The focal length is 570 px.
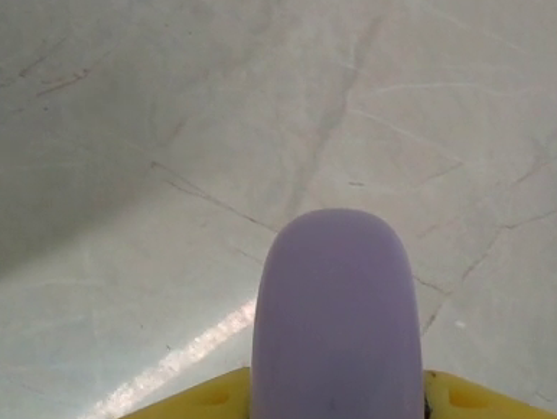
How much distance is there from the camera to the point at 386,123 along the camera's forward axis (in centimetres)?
16.4

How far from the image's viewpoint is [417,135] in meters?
0.17

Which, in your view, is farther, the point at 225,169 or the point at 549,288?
the point at 549,288

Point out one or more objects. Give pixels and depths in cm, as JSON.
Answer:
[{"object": "pale veined table", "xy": [489, 57], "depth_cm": 18.6}]

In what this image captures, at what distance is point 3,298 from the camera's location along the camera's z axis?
0.382ft

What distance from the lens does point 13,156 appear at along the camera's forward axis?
113 mm

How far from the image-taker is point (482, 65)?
18.4cm

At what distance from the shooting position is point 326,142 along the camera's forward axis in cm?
15.4

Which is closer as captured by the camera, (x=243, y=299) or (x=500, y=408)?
(x=500, y=408)

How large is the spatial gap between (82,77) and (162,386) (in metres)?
0.07

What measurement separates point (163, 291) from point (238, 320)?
2.3cm

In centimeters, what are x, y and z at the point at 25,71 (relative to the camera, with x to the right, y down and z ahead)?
(-4.8, -2.6, 11.1)

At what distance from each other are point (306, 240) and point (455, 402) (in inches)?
1.21

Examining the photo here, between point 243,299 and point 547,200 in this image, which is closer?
point 243,299

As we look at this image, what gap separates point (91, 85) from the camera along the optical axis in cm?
11.8

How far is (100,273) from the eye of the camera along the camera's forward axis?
0.13 meters

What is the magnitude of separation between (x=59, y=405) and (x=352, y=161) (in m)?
0.09

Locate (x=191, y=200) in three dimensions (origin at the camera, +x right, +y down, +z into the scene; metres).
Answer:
(-0.020, -0.002, 0.135)
